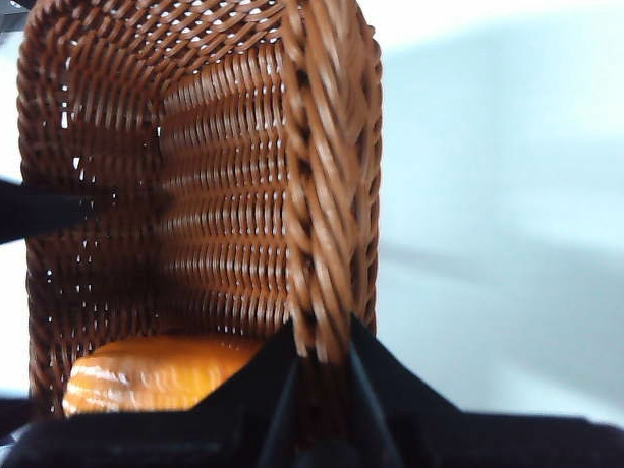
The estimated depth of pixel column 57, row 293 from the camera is 8.6 inches.
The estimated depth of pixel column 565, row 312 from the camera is 8.8 inches.
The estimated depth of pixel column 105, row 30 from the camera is 8.4 inches.
